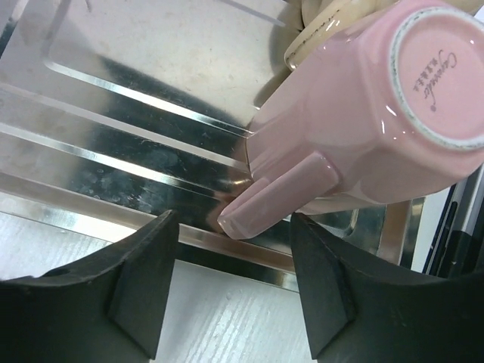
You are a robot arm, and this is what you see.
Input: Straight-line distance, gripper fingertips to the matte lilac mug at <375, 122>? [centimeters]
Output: Something like 7.9 centimeters.
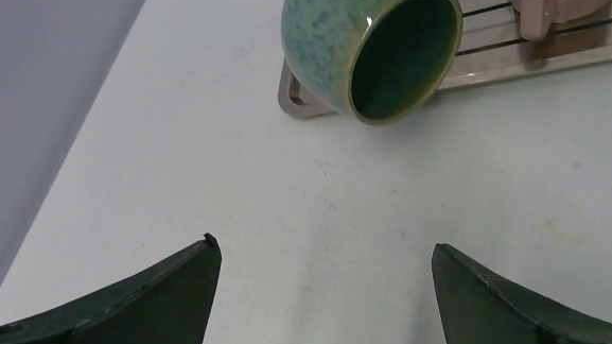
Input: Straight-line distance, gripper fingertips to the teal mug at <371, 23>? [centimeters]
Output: Something like 13.7 centimeters.
